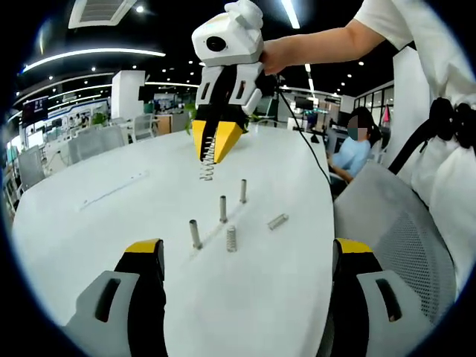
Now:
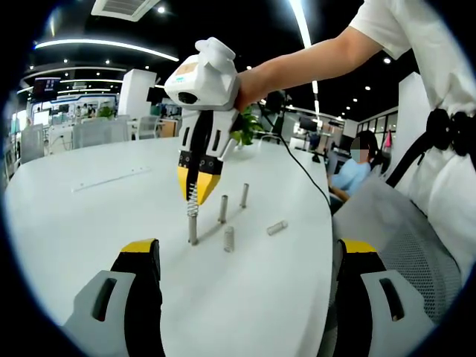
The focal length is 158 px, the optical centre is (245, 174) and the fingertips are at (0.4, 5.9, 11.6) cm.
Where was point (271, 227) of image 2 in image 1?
[272, 221]
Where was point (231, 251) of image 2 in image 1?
[234, 250]
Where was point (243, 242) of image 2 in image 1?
[245, 239]
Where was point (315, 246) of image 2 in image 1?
[317, 238]
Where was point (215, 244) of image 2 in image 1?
[218, 245]
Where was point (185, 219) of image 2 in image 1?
[187, 225]
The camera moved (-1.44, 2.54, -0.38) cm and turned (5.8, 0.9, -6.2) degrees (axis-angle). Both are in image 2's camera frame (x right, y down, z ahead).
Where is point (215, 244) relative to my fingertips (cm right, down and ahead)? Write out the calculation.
Same point in image 1: (218, 245)
Lens distortion: small
With the camera's turn undone = (218, 245) rotated by (-5.8, -0.9, 6.2) degrees = (205, 262)
Disparity in y = 262 − 244 = 18 px
Pixels from centre = 262 − 174 = 88 px
Depth = (focal length × move down − pixels from centre × move ahead) / disparity = (158 × 2.54 − 88 × (-0.38)) / 18 = (401.32 − (-33.44)) / 18 = 434.76 / 18 = 24.2 cm
Right of the camera ≈ -5.0 cm
Down from the camera ≈ 11.7 cm
Offset = (right, down, depth) − fingertips = (-5.0, 11.7, 24.2) − (0.4, 5.9, 11.6) = (-5.4, 5.8, 12.6) cm
Would the fingertips close on that exact spot? no
